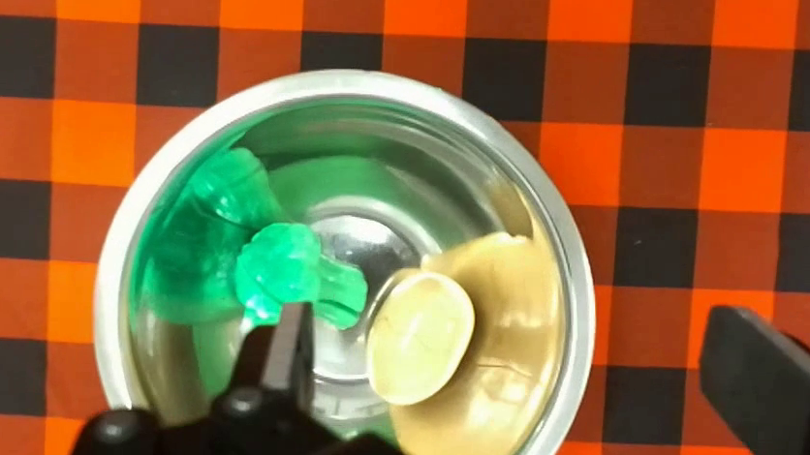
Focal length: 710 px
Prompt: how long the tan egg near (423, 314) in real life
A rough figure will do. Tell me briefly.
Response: Tip to tip, the tan egg near (423, 314) measures about 6 centimetres.

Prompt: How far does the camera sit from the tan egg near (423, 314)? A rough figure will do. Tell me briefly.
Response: The tan egg near (423, 314) has a depth from the camera of 32 centimetres.

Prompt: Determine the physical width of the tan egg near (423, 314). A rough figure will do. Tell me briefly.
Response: Width-wise, the tan egg near (423, 314) comes in at 4 centimetres.

